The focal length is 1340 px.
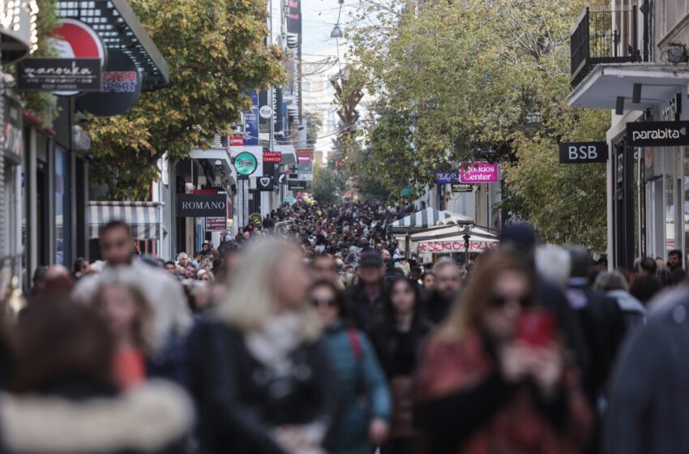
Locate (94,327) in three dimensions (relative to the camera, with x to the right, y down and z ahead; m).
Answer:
(-0.75, 0.30, 4.02)

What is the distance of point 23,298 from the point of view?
38.3ft

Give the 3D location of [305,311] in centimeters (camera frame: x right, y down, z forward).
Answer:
(-16, 36, 561)

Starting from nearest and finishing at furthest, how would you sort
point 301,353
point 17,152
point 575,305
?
point 301,353 < point 575,305 < point 17,152

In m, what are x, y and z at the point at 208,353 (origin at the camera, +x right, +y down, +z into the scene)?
(-0.55, 0.51, 5.39)

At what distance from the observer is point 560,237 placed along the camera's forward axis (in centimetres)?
2983

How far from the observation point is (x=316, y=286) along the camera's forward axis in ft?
24.8

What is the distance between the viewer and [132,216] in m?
24.5

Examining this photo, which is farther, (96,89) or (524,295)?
(96,89)

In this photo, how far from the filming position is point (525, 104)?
35.5m

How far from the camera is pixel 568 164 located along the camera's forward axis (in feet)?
98.9

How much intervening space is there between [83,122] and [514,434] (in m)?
20.4

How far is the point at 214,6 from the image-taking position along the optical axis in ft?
90.8

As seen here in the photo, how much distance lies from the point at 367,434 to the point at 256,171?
59.6m

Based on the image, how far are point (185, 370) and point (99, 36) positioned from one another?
11340 mm

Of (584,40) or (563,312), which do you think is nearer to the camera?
(563,312)

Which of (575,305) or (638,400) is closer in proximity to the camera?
(638,400)

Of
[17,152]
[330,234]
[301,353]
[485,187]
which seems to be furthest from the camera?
[330,234]

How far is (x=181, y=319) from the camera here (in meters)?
6.89

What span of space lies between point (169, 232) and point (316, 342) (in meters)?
34.4

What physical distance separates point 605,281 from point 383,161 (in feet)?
91.9

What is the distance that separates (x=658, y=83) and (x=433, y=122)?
16460 millimetres

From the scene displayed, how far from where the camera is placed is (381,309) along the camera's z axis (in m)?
9.01
